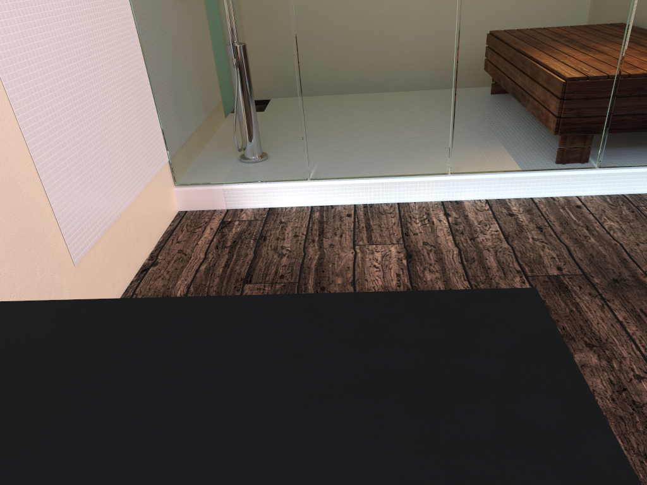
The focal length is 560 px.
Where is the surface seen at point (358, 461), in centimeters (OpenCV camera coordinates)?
(3, 14, 40)

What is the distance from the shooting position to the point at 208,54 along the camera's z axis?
2451mm

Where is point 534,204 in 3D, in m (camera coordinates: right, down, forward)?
(1.00, -0.29, 2.64)

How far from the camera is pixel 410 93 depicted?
8.19 ft

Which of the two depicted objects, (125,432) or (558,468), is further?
(125,432)

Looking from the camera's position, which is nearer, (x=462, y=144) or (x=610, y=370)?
(x=610, y=370)

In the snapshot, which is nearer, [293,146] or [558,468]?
[558,468]

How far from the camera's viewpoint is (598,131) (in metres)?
2.54

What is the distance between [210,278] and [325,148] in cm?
87

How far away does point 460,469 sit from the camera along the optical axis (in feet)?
1.28

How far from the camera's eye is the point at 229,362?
51 centimetres

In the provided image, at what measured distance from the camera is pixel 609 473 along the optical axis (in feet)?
1.24

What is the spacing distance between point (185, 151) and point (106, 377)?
2.33 metres

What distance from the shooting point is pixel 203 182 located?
2.78 meters

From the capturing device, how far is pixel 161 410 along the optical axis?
18.1 inches

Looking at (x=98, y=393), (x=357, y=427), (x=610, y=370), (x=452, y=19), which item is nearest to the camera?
(x=357, y=427)

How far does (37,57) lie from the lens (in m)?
1.66

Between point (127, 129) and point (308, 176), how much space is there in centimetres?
91

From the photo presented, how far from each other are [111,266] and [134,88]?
80cm

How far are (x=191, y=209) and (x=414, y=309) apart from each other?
2.42 metres

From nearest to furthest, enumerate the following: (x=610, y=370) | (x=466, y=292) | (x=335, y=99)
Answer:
(x=466, y=292) < (x=610, y=370) < (x=335, y=99)

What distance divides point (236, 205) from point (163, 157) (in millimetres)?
416

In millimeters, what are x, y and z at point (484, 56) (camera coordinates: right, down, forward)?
(689, -894, 2400)
